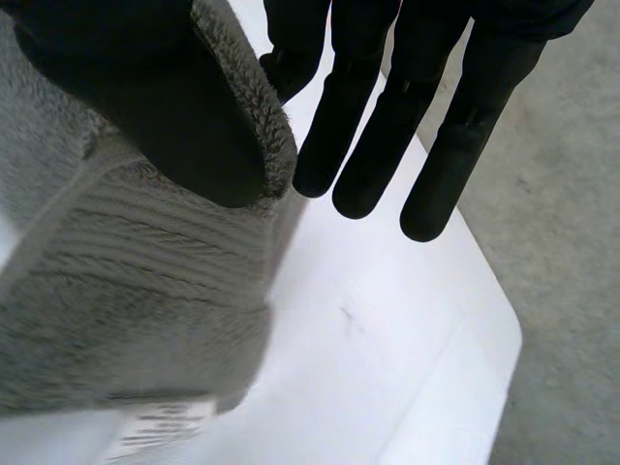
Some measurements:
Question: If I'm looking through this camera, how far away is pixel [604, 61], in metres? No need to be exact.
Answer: 0.49 m

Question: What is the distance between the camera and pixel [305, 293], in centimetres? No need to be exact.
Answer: 34 cm

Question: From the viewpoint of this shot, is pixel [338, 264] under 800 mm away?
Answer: yes

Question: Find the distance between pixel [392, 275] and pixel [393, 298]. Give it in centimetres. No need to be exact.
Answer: 3 cm

